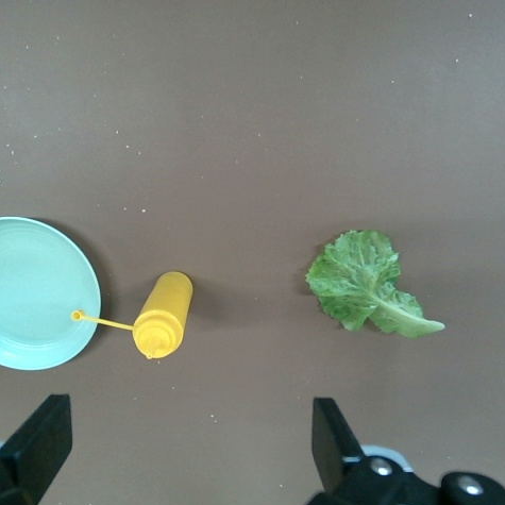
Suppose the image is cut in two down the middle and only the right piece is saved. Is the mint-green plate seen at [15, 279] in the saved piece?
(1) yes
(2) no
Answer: (2) no
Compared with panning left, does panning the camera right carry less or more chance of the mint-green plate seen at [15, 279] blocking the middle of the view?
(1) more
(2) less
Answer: (2) less
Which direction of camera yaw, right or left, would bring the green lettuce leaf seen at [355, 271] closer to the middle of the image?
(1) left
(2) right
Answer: (2) right
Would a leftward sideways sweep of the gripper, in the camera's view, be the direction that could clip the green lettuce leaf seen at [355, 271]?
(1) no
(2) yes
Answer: (1) no
